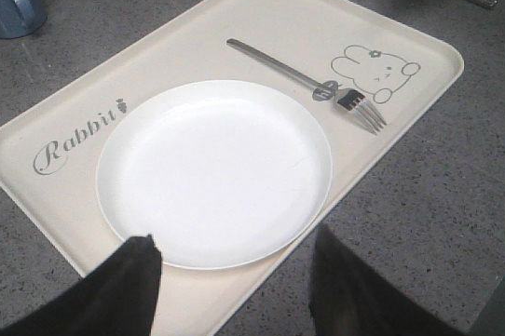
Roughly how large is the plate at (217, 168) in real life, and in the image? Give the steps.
Actual size ≈ 18.2 cm
Edges: (96, 174), (332, 174)
Size in pixels = 332 - 96 = 236 px
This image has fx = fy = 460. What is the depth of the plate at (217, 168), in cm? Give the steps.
Distance = focal length × actual size / size in pixels = 460 × 18.2 / 236 = 35.5 cm
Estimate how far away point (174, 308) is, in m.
0.31
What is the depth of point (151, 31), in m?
0.50
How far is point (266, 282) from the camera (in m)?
0.32
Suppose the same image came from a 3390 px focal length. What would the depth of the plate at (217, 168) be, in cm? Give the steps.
Distance = focal length × actual size / size in pixels = 3390 × 18.2 / 236 = 261.4 cm
